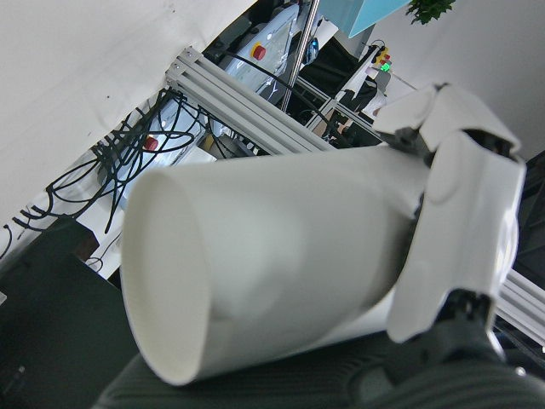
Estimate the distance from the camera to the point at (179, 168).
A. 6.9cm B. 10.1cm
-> B. 10.1cm
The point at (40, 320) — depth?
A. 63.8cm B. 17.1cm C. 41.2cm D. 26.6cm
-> A. 63.8cm
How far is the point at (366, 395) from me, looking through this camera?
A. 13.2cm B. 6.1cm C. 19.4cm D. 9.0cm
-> D. 9.0cm
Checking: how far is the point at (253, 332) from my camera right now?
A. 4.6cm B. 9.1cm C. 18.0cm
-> B. 9.1cm
